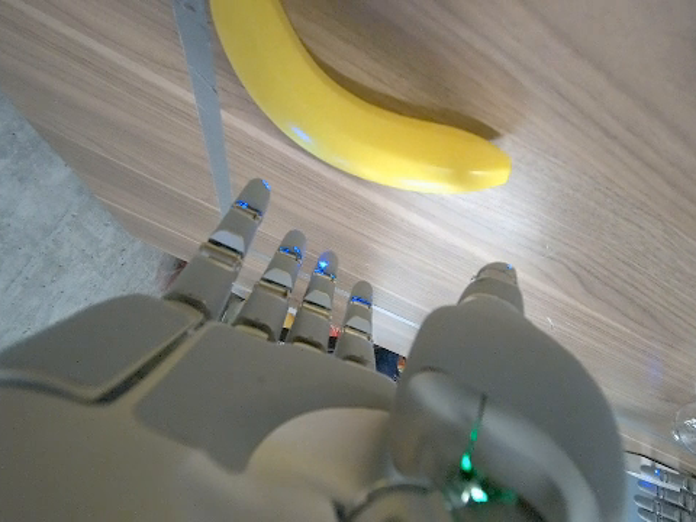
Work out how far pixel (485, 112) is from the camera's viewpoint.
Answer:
161 millimeters.
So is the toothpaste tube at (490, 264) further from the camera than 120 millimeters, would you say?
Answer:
I don't see a toothpaste tube.
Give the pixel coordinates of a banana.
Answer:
(350, 119)
